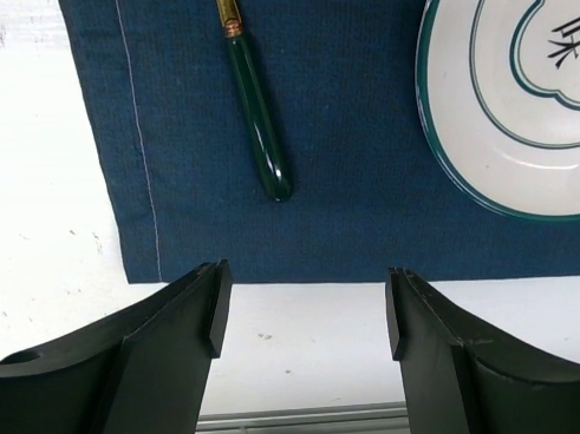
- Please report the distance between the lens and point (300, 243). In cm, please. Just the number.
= 26.0
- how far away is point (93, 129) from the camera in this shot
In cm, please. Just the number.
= 22.2
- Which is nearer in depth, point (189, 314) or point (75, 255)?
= point (189, 314)
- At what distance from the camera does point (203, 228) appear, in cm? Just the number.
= 25.2
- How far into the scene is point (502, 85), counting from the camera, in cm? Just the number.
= 21.1
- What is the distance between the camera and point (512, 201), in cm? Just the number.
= 23.3
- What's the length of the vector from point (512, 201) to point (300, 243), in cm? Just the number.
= 11.5
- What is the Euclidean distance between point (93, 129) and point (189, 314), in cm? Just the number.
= 13.8
